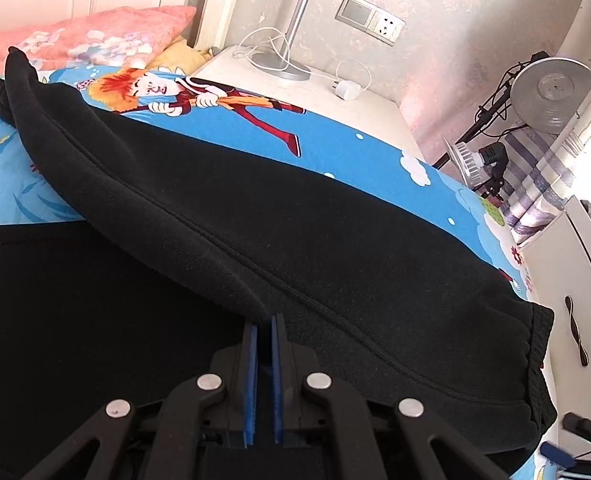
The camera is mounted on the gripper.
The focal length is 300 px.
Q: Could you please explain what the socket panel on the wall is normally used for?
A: It is normally used for plugging in electrical devices to supply them with power.
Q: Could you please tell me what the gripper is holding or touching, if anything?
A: The gripper is pinching a piece of black fabric that looks like a garment.
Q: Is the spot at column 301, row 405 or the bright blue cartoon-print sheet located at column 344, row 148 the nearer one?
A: spot at column 301, row 405
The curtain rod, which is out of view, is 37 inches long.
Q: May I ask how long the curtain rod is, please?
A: The curtain rod is 37 inches long.
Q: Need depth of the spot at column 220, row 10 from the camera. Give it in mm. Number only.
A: 549
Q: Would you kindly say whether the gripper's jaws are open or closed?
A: Nearly fully closed.
